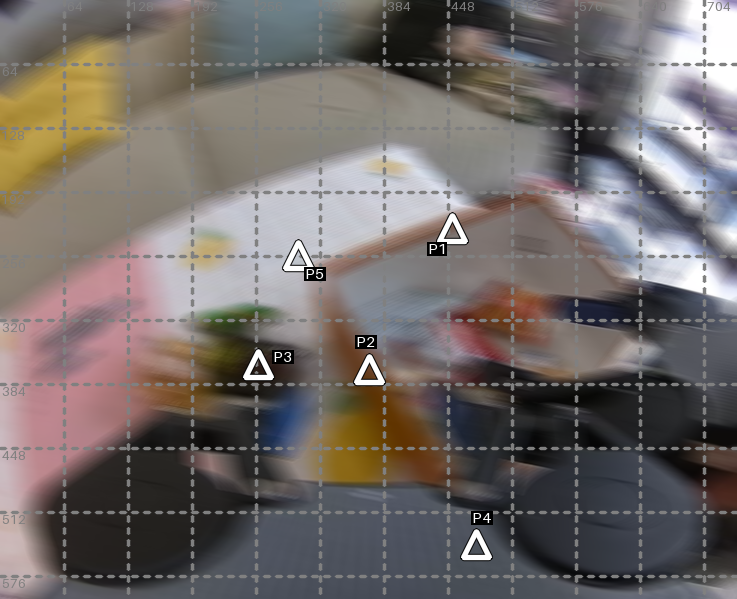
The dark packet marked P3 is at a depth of 32.0 cm.
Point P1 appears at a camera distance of 34.2 cm.
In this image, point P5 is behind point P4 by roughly 39.9 cm.
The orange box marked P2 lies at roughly 25.7 cm from the camera.
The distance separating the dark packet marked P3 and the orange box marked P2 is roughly 12.5 cm.
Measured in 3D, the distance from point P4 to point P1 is 32.8 cm.
